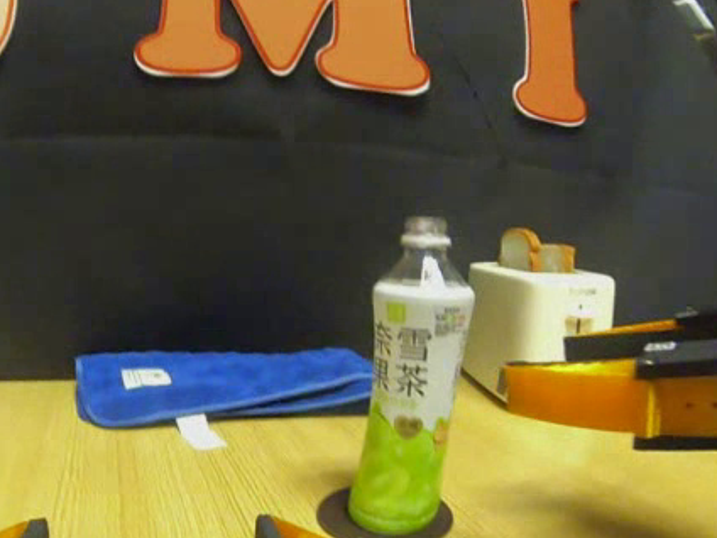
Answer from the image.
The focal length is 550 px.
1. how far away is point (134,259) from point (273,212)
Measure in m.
0.173
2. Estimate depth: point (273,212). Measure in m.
0.620
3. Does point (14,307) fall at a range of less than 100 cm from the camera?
yes
